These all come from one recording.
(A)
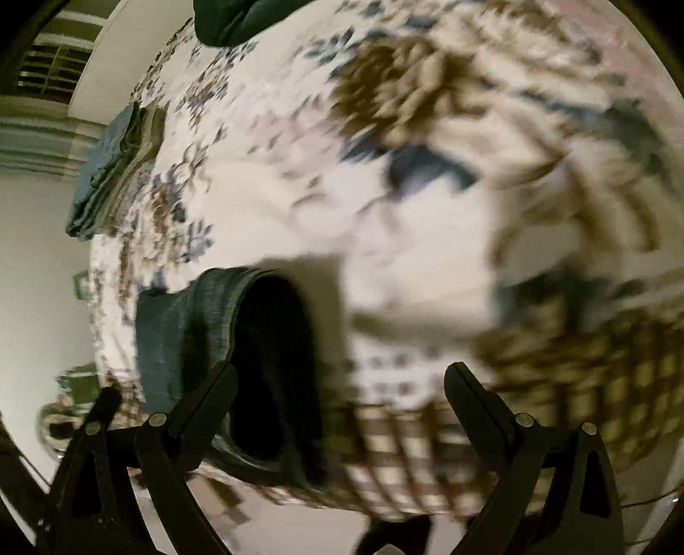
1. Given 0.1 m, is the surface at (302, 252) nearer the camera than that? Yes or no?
no
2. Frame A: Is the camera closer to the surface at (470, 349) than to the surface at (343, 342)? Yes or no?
yes
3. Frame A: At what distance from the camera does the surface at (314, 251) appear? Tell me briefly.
0.198 m or so.
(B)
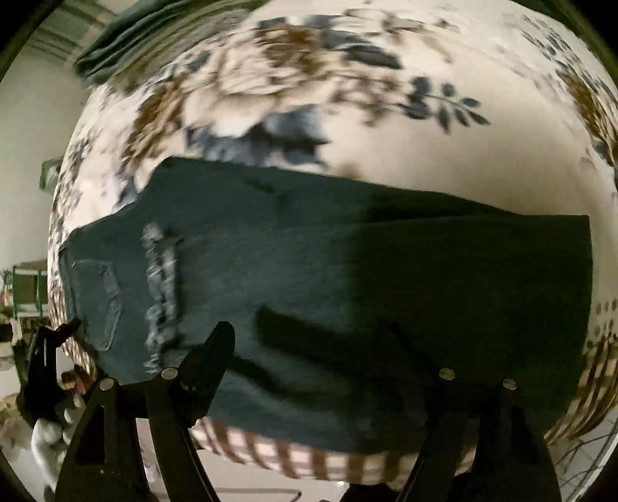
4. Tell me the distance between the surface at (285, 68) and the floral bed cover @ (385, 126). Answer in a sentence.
I'd say 0.114 m.
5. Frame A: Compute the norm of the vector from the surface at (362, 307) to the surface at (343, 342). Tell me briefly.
Somewhere around 0.029 m.
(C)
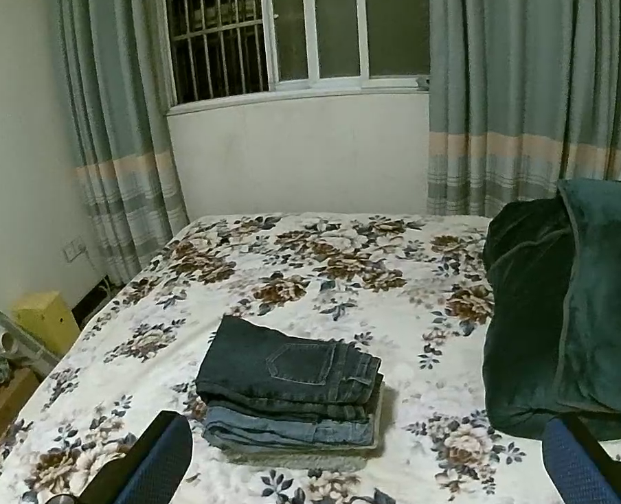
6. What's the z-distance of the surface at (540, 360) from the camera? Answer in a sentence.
I'd say 0.708 m.
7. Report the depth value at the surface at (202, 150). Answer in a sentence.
I'd estimate 2.025 m.
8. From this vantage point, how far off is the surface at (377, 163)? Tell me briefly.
About 1.805 m from the camera.
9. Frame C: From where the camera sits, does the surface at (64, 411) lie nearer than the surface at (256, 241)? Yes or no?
yes
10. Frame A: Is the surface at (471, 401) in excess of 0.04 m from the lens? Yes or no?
yes
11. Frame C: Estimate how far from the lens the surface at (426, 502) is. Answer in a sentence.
I'd estimate 0.628 m.
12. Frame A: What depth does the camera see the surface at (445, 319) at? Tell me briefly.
0.149 m, roughly.
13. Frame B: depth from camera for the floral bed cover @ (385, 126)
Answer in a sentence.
It's roughly 0.130 m from the lens.
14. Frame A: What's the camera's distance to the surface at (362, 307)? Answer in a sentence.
Its depth is about 0.177 m.
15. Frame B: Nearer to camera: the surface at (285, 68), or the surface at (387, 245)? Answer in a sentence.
I'd say the surface at (387, 245).
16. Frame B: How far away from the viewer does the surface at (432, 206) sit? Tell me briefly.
Roughly 0.116 m.
